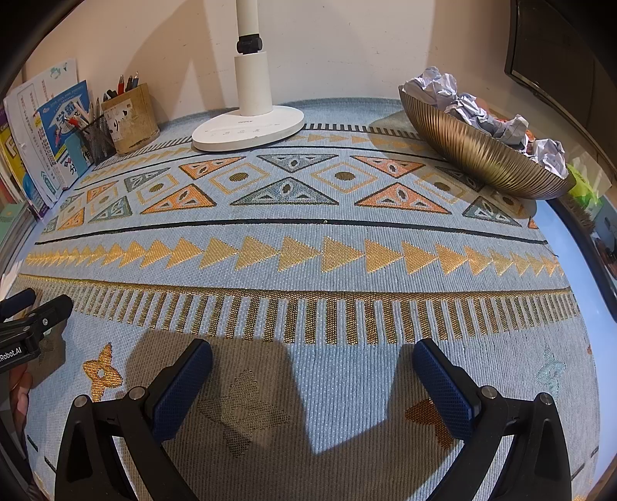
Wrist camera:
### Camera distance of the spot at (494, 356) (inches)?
3.8

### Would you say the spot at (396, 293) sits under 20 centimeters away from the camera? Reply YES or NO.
YES

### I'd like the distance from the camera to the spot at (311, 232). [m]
0.158

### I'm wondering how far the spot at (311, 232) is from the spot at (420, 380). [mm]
113

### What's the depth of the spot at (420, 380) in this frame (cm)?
9.2

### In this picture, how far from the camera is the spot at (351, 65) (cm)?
29.5

